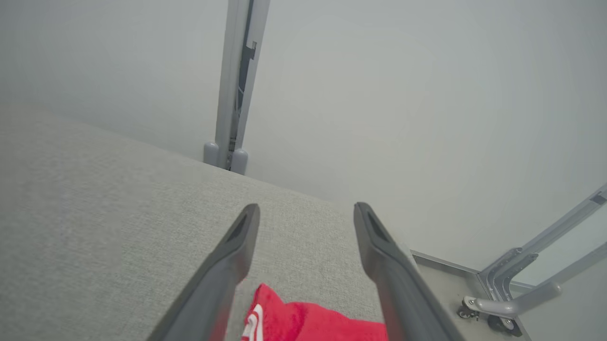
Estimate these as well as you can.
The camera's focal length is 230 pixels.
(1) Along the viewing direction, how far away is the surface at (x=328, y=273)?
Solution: Approximately 10.8 inches
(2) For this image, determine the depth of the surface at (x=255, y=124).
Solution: Approximately 23.8 inches
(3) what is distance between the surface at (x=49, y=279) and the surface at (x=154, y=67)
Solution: Approximately 19.7 inches
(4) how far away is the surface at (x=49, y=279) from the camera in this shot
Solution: Approximately 6.6 inches
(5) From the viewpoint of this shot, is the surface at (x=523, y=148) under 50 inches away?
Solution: Yep
